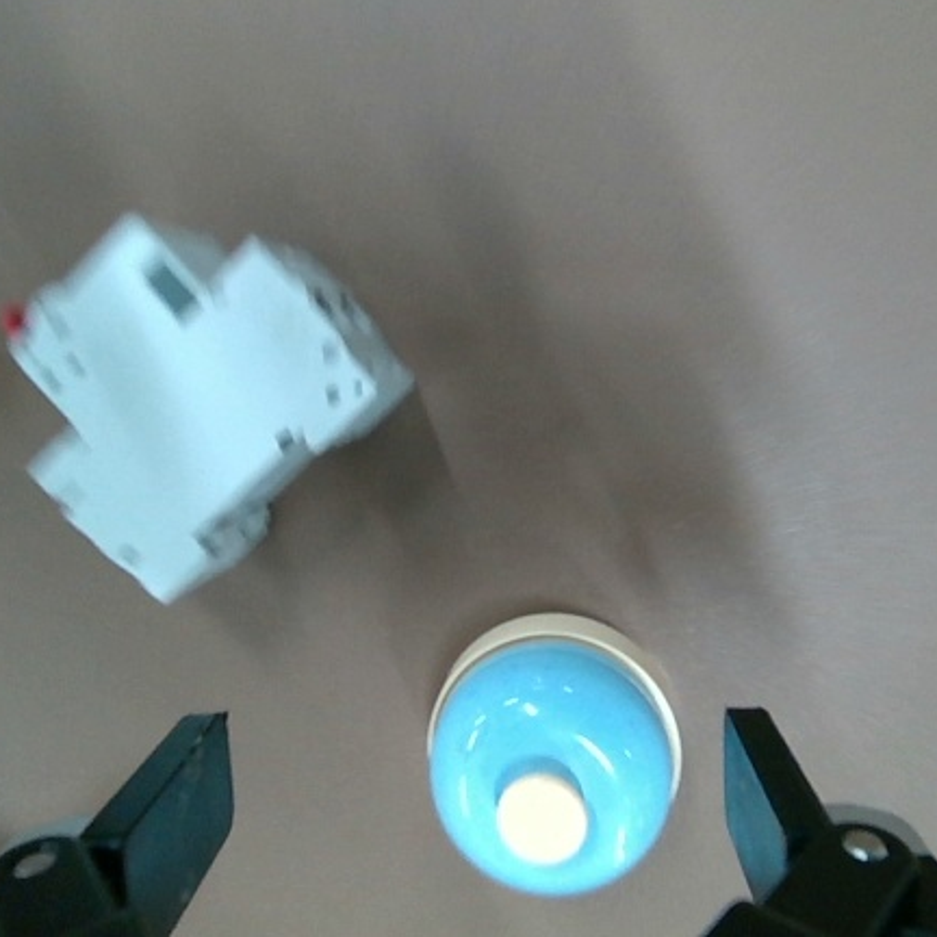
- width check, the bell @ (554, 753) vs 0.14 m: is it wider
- Nope
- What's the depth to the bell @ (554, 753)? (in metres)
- Approximately 0.19 m
